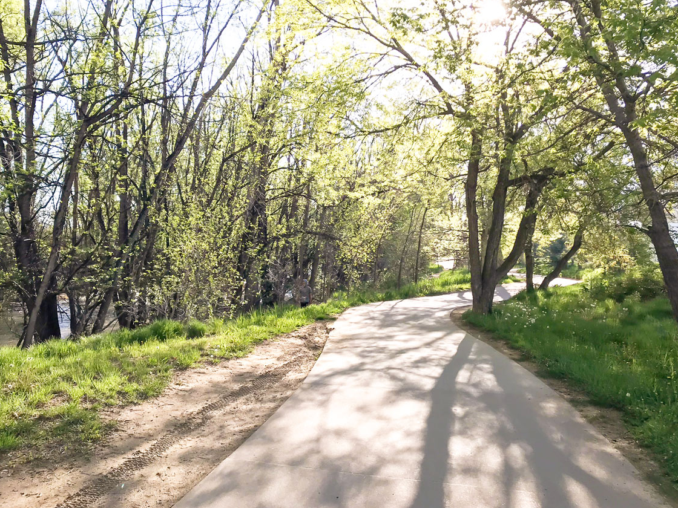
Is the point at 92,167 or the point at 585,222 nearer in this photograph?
the point at 585,222

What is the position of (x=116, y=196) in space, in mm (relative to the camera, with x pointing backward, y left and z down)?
(-14901, 7469, -1941)

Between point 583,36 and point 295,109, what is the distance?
7.00 meters

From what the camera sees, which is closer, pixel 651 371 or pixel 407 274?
pixel 651 371

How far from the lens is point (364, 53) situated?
1010 centimetres

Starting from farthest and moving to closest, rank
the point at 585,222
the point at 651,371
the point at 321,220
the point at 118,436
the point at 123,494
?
the point at 321,220 > the point at 585,222 > the point at 651,371 > the point at 118,436 > the point at 123,494

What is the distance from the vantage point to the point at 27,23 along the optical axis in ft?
32.6

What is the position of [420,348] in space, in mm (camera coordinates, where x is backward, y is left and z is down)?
(-8019, -1453, 1694)

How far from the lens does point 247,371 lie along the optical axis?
6387 millimetres

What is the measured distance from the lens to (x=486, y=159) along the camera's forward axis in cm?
1142

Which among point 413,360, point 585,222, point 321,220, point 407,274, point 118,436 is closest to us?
point 118,436

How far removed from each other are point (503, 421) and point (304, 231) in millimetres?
11020

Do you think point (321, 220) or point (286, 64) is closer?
point (286, 64)

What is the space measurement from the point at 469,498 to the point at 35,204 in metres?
12.6

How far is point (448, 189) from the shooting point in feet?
47.8

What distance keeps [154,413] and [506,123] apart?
310 inches

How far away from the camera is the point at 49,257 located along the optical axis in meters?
9.55

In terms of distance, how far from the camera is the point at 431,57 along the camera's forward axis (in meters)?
8.15

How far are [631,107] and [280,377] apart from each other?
6.26 metres

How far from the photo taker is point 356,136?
410 inches

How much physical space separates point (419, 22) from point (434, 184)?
22.1 feet

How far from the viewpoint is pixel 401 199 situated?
20.0 m

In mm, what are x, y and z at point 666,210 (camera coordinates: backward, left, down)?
(-8187, -5917, -784)
